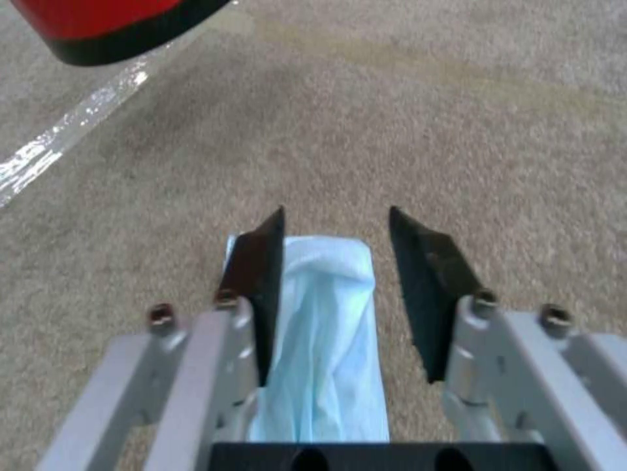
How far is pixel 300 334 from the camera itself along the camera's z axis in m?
0.144

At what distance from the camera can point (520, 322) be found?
7.0 centimetres

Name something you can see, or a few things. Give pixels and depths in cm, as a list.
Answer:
- mask (327, 326): 14.3 cm

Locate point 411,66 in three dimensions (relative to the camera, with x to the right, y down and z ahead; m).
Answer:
(0.095, -0.125, 0.317)

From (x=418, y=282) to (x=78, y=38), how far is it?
8.56 inches

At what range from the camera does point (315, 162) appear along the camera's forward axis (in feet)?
0.822

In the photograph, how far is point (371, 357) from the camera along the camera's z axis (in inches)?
5.90

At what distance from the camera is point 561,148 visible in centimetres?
24.5

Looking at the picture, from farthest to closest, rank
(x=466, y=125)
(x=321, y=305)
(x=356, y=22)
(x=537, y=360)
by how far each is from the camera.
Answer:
(x=356, y=22) → (x=466, y=125) → (x=321, y=305) → (x=537, y=360)

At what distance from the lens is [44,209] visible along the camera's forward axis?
23.9 centimetres

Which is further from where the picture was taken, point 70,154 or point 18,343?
point 70,154

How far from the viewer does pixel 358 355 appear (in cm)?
14.6

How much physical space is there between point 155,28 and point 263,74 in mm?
143

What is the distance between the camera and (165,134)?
0.279 metres

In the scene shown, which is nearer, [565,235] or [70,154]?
[565,235]

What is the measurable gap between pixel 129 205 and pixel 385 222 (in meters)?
0.187

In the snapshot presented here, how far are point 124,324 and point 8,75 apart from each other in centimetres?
32.0

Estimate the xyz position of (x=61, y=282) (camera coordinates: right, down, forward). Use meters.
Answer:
(-0.164, 0.024, 0.204)
